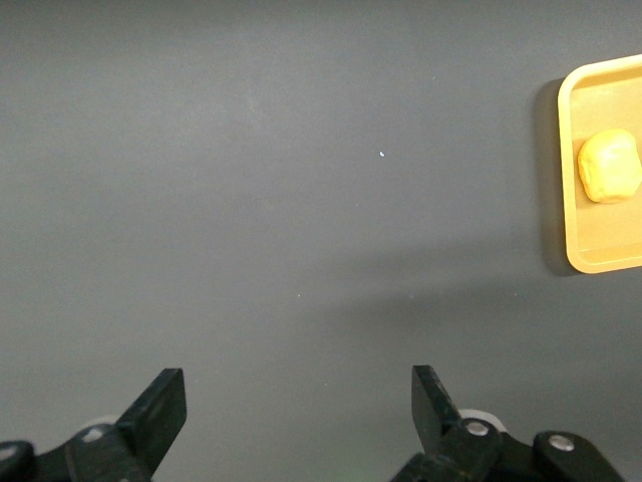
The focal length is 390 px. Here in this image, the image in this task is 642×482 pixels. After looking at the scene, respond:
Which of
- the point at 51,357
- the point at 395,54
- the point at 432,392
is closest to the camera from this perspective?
the point at 432,392

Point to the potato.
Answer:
(609, 167)

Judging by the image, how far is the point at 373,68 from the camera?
495 millimetres

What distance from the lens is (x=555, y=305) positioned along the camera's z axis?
1.814 feet

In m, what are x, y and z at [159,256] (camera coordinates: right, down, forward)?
(-0.232, 0.016, 0.548)

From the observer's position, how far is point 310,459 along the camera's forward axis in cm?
61.0

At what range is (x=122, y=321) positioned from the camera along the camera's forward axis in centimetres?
56.9

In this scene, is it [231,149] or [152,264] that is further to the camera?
[152,264]

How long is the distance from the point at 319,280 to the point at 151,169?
10.82 inches

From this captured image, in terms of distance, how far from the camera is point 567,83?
47.1cm

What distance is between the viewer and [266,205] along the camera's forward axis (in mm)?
532

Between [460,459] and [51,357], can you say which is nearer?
[460,459]

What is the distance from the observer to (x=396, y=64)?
49.3cm

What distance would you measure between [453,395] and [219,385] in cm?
35.5

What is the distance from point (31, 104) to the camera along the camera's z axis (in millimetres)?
510

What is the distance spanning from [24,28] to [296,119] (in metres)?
0.36

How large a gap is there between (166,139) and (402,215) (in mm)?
334

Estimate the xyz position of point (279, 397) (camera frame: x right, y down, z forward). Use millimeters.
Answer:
(-68, 230, 589)
